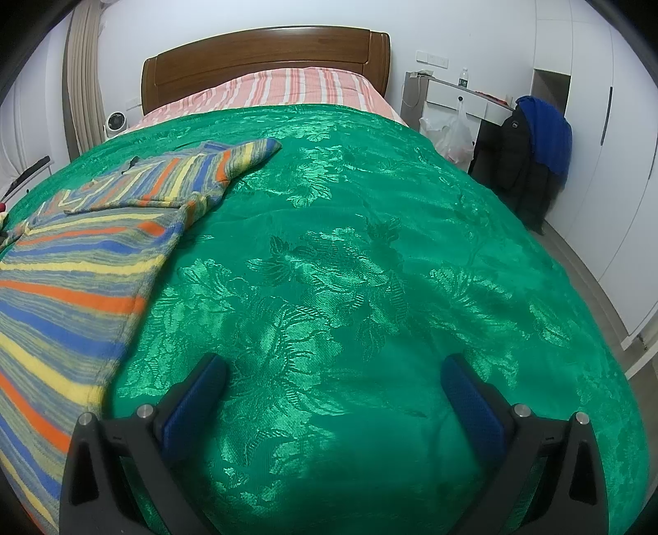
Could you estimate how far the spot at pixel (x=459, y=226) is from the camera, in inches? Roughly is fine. 7 in.
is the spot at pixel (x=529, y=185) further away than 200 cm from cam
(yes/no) No.
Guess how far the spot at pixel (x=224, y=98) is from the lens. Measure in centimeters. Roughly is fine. 104 cm.
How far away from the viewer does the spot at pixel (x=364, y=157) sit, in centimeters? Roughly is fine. 26 cm.
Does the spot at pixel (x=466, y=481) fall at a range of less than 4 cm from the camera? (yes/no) No.
